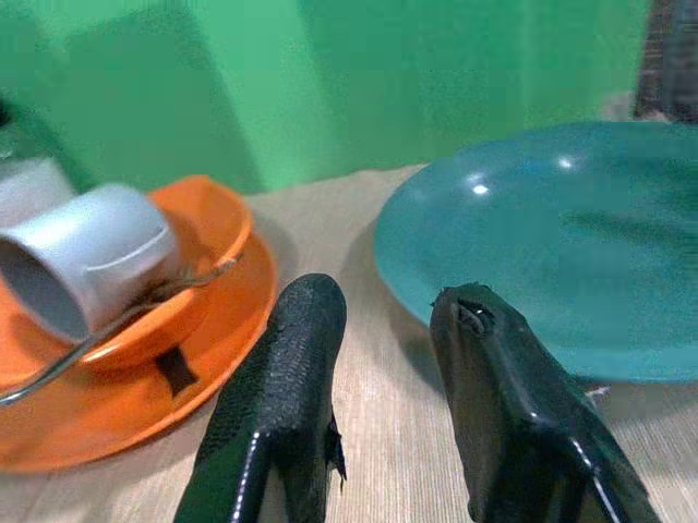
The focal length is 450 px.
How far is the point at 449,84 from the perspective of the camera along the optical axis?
0.340m

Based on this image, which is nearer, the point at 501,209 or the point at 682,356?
the point at 682,356

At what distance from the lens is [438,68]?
0.334m

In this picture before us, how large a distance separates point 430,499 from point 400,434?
0.029 metres

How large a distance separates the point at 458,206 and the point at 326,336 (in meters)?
0.230

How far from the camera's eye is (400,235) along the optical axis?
263 millimetres

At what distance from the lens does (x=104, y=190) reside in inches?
9.47

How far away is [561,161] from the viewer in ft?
0.952

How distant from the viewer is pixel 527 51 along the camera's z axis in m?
0.321

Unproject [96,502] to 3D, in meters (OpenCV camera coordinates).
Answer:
(-0.112, 0.106, 0.194)

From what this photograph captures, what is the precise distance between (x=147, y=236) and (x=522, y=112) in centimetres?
28.5

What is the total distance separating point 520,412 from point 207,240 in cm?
25.7

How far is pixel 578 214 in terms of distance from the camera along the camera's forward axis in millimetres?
260

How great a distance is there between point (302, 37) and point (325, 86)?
39 millimetres

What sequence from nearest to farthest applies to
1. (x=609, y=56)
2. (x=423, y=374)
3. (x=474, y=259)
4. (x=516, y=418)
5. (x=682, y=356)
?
(x=516, y=418) → (x=682, y=356) → (x=423, y=374) → (x=474, y=259) → (x=609, y=56)

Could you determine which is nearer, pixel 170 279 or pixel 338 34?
pixel 170 279

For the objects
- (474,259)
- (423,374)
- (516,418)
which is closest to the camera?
(516,418)

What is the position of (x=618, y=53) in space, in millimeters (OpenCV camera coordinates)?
(189, -147, 315)

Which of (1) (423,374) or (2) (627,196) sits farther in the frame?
(2) (627,196)

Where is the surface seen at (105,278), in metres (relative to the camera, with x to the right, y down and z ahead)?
(-0.123, 0.009, 0.220)

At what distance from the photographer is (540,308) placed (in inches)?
8.39

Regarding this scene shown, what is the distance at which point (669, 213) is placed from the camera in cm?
24.0

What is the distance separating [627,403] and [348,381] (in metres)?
0.117
